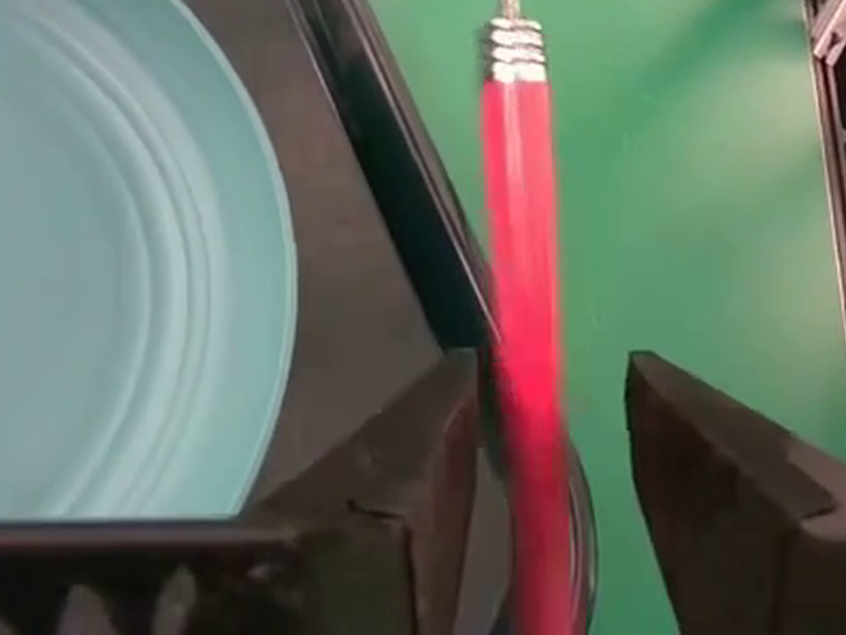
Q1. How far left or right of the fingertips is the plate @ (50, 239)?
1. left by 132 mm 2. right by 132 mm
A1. 1

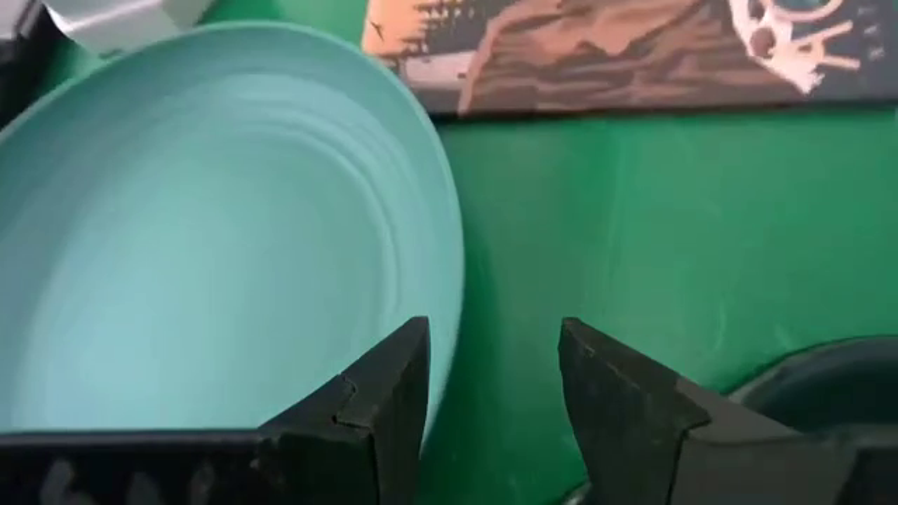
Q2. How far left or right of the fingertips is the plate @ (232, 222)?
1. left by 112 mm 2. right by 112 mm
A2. 1

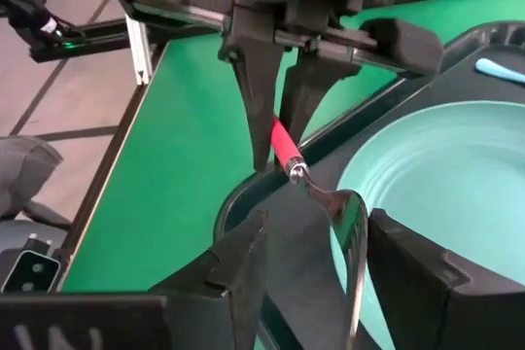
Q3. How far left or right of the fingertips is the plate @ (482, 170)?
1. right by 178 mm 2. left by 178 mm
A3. 1

